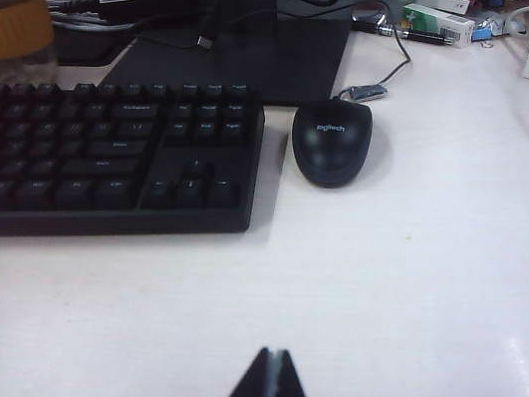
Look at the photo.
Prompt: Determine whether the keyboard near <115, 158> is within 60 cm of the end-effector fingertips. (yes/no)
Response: yes

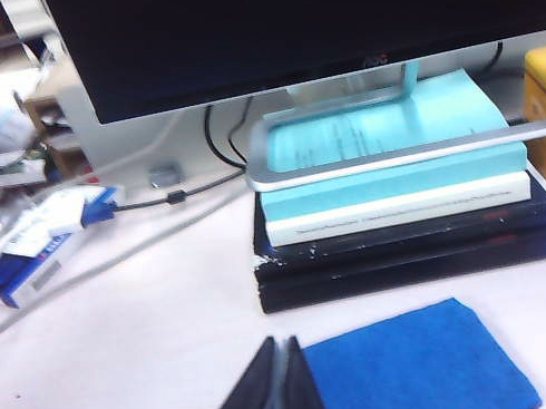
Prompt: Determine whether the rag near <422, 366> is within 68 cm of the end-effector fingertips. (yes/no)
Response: yes

